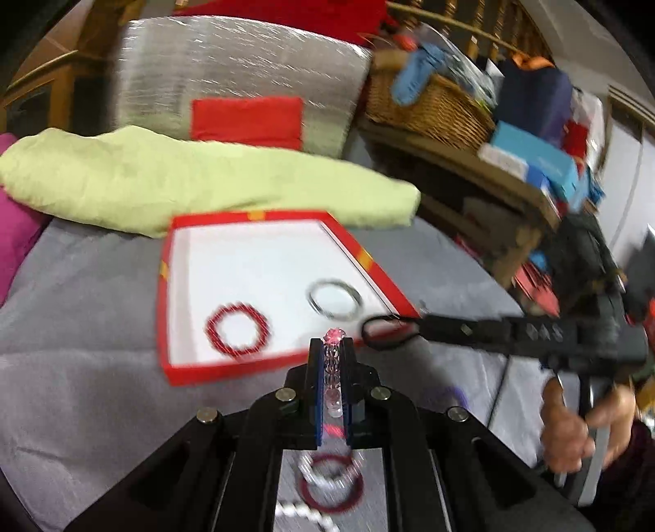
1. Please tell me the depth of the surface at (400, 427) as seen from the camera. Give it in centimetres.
About 6.0 cm from the camera.
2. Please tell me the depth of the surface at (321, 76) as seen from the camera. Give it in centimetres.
About 71.9 cm from the camera.
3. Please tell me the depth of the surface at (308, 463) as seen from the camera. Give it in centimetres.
About 15.1 cm from the camera.
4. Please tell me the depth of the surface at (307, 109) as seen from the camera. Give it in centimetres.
About 80.6 cm from the camera.
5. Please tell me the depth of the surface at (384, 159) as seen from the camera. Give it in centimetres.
About 107.1 cm from the camera.
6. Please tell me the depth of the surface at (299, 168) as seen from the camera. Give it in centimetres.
About 47.4 cm from the camera.
